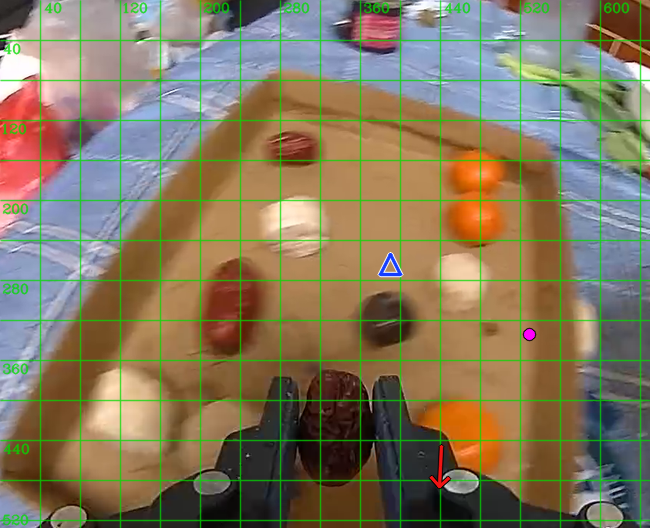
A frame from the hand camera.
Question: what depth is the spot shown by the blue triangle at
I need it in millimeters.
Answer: 256 mm

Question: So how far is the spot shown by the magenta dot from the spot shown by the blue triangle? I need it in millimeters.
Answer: 86 mm

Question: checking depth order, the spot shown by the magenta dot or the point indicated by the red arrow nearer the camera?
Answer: The point indicated by the red arrow

